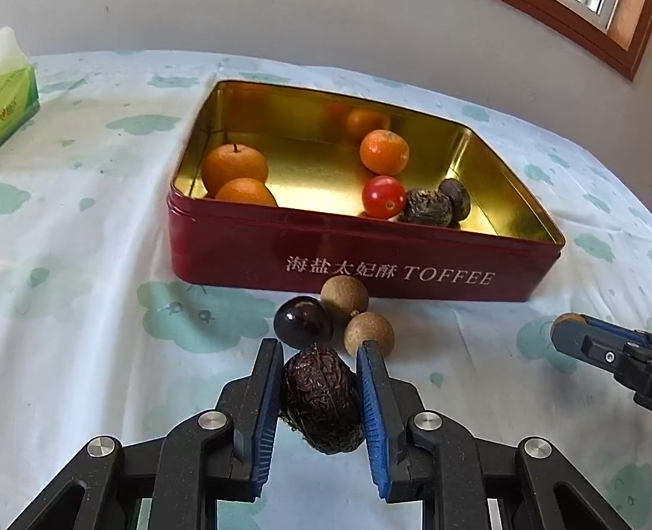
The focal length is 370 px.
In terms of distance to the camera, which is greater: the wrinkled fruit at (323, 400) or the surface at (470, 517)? wrinkled fruit at (323, 400)
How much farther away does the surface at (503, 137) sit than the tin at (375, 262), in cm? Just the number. 31.9
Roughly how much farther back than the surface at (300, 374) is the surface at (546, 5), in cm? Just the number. 41.3
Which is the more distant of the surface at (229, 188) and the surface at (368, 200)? surface at (368, 200)
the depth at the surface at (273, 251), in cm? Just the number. 17.0
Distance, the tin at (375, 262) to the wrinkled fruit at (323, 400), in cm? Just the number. 9.1
